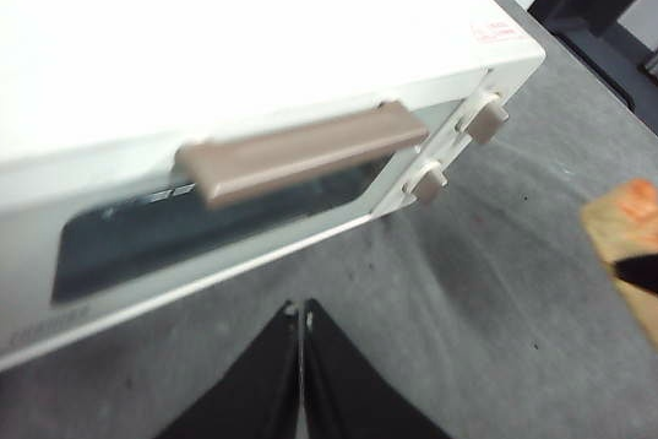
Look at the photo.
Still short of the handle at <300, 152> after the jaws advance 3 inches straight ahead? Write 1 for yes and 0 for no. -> 1
